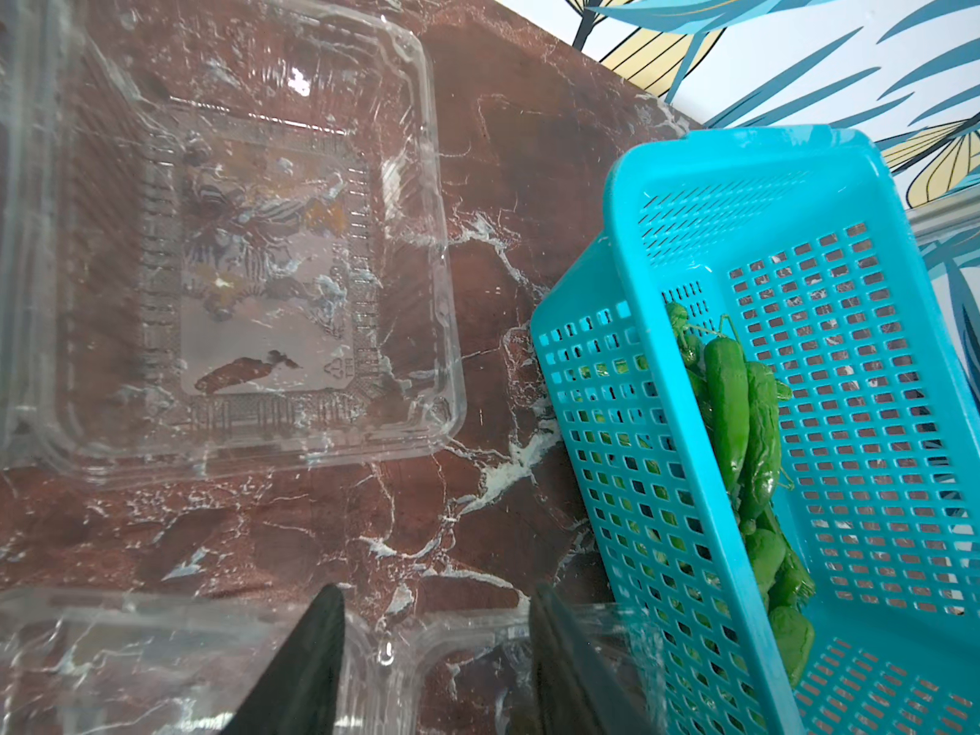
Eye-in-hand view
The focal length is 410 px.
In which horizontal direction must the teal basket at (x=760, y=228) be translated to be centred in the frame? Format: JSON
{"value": "left"}

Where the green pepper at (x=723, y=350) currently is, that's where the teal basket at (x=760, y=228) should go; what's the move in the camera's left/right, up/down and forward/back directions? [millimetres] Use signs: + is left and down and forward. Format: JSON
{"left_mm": 54, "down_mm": 86, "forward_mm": -38}

